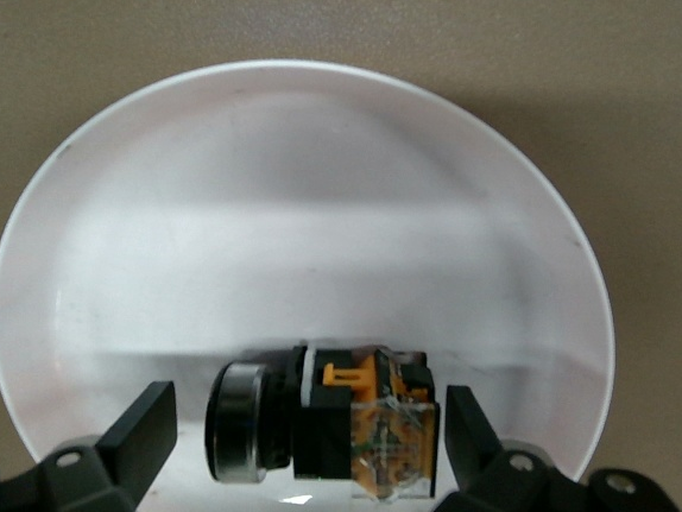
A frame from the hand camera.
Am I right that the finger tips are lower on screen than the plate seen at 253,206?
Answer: yes
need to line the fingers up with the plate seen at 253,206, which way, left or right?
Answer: left
